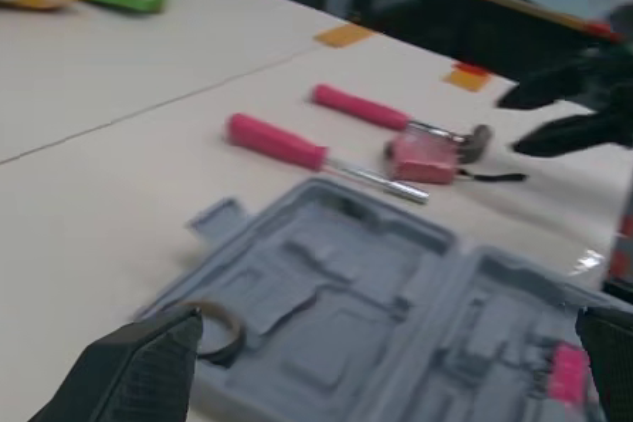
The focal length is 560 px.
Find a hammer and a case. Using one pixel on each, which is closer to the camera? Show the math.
Hammer: at (471, 144), depth ≈ 50.9 cm
Case: at (402, 338), depth ≈ 29.3 cm
Compare the depths: 29.3 < 50.9
Closer to the camera: case
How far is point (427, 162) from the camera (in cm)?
45.7
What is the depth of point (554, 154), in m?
0.430
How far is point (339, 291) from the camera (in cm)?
32.3
